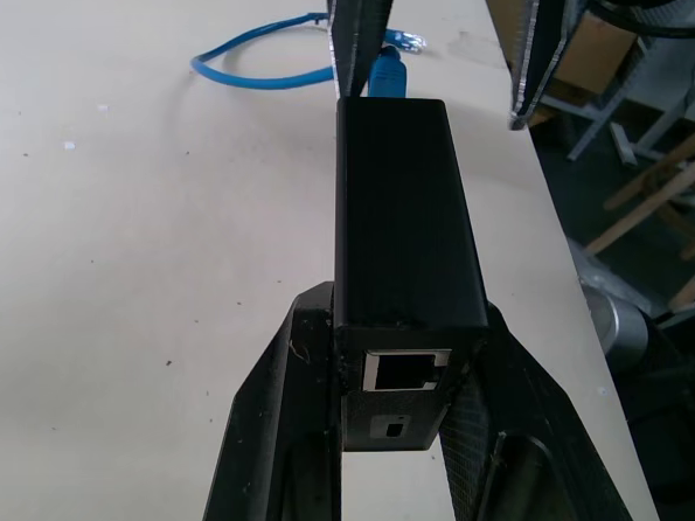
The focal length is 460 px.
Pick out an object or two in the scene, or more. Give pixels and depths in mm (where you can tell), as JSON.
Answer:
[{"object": "box", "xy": [405, 208], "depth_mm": 72}, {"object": "cable", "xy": [259, 82]}]

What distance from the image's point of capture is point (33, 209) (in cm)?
19.5

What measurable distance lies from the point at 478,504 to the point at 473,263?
0.035 m

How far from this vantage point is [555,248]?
257 millimetres

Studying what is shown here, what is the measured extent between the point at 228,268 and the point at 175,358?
0.149 feet

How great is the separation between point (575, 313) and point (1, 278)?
0.835ft

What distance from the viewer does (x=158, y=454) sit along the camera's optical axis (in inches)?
5.79

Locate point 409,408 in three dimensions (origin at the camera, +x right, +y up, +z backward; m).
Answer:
(0.010, -0.025, -0.077)

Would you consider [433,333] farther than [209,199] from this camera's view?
No

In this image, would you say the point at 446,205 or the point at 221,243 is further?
the point at 221,243

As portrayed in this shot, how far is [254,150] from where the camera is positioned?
246 millimetres

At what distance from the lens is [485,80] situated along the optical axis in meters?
0.361

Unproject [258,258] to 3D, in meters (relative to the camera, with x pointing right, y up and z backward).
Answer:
(-0.039, 0.001, -0.205)

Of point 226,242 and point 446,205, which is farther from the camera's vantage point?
point 226,242

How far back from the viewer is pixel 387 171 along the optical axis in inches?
2.99

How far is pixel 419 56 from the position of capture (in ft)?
1.161

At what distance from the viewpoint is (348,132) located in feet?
0.270

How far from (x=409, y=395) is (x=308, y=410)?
0.063 ft
